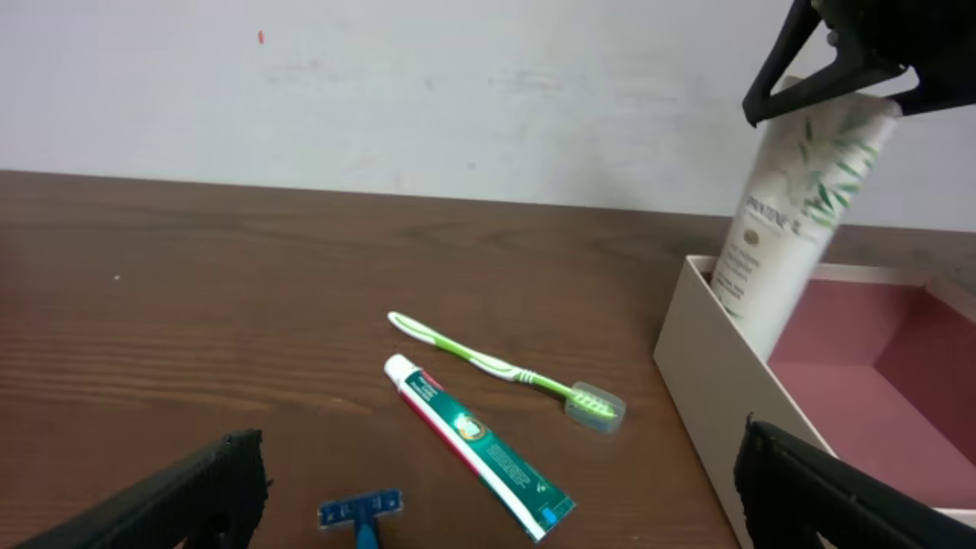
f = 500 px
[INFO] Up/down to aim the fingers at the tube at pixel (825, 139) (camera frame): up
[INFO] jaw tip to the toothbrush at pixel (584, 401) distance (cm): 23.8
[INFO] the tube at pixel (825, 139) L-R distance from jaws (cm; positive means left): -16.8
[INFO] the tube at pixel (825, 139) distance along gripper axis (cm): 18.0
